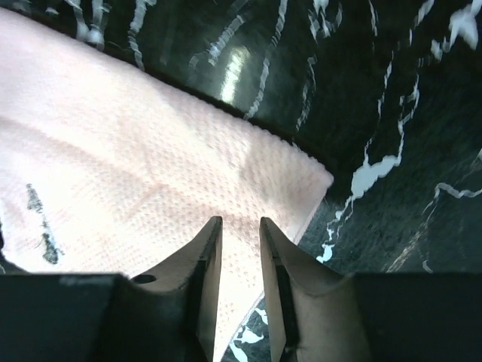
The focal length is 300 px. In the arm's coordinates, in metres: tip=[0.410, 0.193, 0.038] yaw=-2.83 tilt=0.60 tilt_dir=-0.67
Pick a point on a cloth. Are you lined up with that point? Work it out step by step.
Cloth: at (119, 164)
Where the gripper would land, going straight down: (256, 202)
Offset right in the image ≈ -0.097 m
Offset up in the image ≈ 0.013 m
Image right, in the arm's axes = (cos(yaw), sin(yaw)) = (cos(-2.83), sin(-2.83)) = (-0.952, -0.307)
Image up, in the arm's axes = (-sin(yaw), cos(yaw)) = (0.307, -0.952)
Move = offset right × image right + offset up × image up = -0.097 × (-0.952, -0.307) + 0.013 × (0.307, -0.952) = (0.096, 0.017) m
New position = tip + move = (0.410, 0.193) + (0.096, 0.017) = (0.506, 0.210) m
Distance to move = √(0.096² + 0.017²) = 0.097 m
Lined up (within 0.02 m)? 0.097 ≥ 0.02, so no
